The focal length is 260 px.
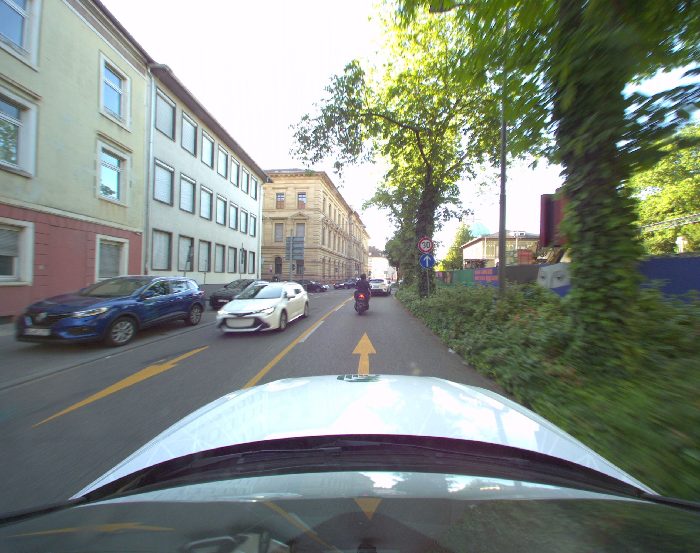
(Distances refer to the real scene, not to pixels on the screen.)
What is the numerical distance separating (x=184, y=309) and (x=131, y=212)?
22.7 ft

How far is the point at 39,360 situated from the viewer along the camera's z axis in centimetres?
497

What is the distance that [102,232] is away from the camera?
33.7 ft

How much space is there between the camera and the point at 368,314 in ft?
34.1

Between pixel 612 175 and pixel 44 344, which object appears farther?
pixel 44 344

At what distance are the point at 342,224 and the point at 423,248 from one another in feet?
143

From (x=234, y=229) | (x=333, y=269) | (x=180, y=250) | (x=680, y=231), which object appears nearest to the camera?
(x=180, y=250)

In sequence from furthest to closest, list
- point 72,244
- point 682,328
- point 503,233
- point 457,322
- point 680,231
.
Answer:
point 680,231 → point 72,244 → point 503,233 → point 457,322 → point 682,328

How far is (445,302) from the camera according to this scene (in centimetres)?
710

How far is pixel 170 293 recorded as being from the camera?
25.6 ft

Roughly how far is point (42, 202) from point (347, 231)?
51238 millimetres

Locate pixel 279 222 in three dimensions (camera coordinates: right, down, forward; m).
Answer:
(-11.08, -7.61, 38.47)

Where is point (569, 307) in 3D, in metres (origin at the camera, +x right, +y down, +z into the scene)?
(2.66, 0.40, 3.25)

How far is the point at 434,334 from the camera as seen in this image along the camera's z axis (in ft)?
22.3

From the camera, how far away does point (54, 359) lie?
16.4ft

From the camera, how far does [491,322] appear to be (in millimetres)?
4869

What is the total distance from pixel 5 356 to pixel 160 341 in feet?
7.99

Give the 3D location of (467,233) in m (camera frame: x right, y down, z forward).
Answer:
(31.27, -11.44, 73.10)

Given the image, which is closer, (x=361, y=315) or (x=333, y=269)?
(x=361, y=315)

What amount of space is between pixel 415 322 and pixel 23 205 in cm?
1234

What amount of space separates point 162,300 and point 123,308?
1234 mm

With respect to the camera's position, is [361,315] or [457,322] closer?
[457,322]

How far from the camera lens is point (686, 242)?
79.6 feet
